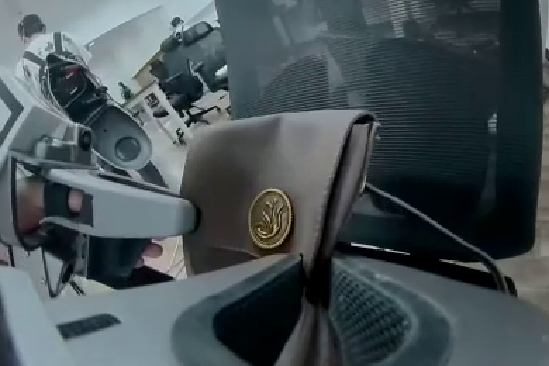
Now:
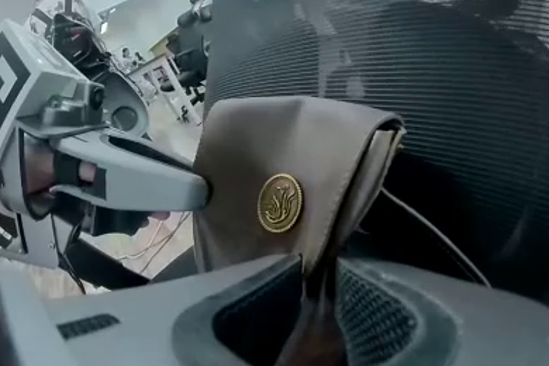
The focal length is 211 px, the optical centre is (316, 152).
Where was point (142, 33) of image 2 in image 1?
[123, 61]
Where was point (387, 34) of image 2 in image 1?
[368, 50]
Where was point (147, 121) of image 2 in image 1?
[150, 149]
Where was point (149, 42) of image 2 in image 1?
[132, 70]
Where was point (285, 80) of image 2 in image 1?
[294, 94]
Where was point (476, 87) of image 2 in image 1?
[434, 80]
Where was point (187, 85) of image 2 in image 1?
[180, 108]
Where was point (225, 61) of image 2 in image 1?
[238, 83]
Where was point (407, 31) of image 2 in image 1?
[381, 47]
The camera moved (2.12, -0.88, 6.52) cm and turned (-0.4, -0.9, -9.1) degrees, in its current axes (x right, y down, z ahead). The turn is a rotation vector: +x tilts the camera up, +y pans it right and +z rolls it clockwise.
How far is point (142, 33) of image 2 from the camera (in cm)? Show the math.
Match in image 1: (123, 61)
Lens distortion: too large to triangulate
Depth ≈ 359.0 cm
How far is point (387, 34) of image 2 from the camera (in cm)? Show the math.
Match in image 1: (368, 50)
Lens distortion: too large to triangulate
Depth ≈ 15.6 cm
